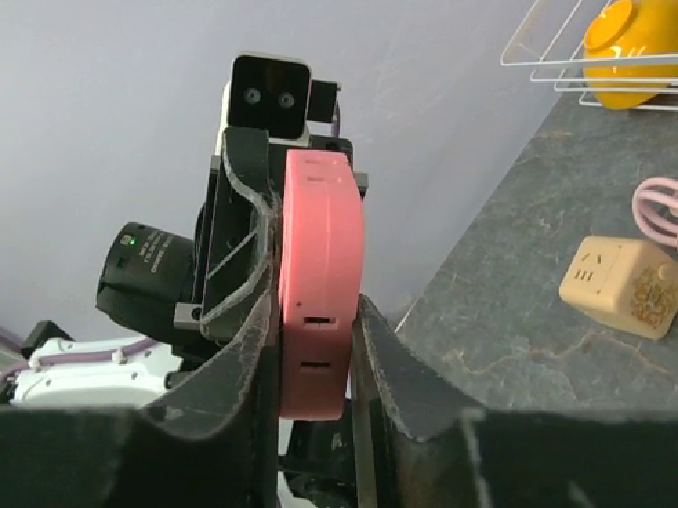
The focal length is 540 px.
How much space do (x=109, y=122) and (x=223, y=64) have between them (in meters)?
0.152

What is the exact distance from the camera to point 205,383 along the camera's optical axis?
0.287 feet

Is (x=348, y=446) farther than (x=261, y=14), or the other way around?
(x=261, y=14)

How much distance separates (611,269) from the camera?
1.258ft

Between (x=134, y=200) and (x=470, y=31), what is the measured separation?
47.0cm

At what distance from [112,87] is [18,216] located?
0.652 ft

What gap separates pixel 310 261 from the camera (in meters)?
0.115

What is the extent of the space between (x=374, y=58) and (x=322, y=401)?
1.962 feet

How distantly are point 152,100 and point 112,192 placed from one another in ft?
0.411

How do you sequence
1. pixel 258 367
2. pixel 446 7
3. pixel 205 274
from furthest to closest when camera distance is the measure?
pixel 446 7 → pixel 205 274 → pixel 258 367

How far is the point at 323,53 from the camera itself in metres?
0.647

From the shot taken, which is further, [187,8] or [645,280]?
[187,8]

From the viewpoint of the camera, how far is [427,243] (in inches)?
29.64

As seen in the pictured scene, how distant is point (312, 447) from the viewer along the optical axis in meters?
0.450

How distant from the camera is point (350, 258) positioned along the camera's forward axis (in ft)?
0.378

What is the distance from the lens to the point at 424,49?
0.665 metres

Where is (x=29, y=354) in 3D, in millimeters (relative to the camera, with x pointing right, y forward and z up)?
(-271, 466, -87)

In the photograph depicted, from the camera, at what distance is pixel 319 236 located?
0.375ft

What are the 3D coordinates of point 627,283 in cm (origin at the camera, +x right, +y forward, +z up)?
(19.7, 37.1, -2.0)

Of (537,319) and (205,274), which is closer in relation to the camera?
(205,274)

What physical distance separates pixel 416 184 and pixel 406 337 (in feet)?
0.663

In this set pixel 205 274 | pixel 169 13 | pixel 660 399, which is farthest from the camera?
pixel 169 13

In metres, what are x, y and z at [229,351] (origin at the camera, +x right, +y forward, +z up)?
(-0.021, 0.102, -0.018)
